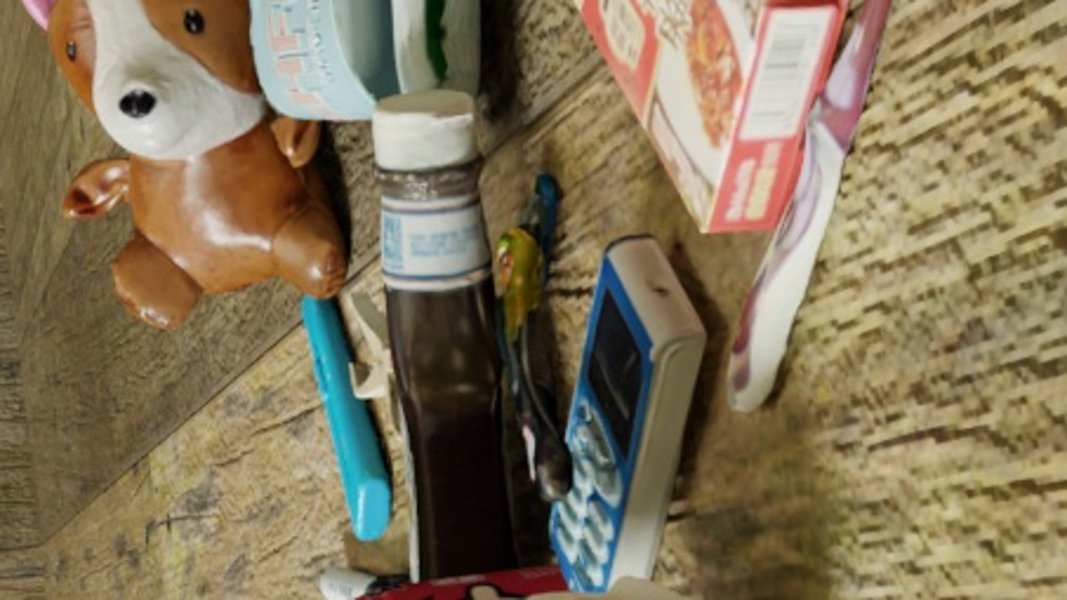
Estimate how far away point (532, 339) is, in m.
0.684
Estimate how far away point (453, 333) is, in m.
0.742
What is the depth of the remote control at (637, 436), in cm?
66.0
